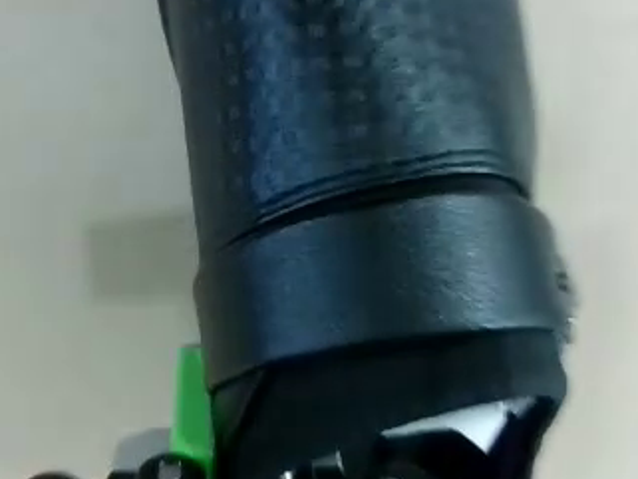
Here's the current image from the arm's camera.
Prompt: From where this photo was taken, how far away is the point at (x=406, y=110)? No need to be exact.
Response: 11 cm.

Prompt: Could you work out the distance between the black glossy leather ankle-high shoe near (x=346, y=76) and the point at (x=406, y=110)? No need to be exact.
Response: Roughly 1 cm.

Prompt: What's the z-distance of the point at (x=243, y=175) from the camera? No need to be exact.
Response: It's 12 cm away.

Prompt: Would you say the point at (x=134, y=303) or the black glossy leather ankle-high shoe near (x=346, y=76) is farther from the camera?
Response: Farther: the point at (x=134, y=303)

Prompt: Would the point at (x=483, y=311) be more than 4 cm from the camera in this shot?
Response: yes

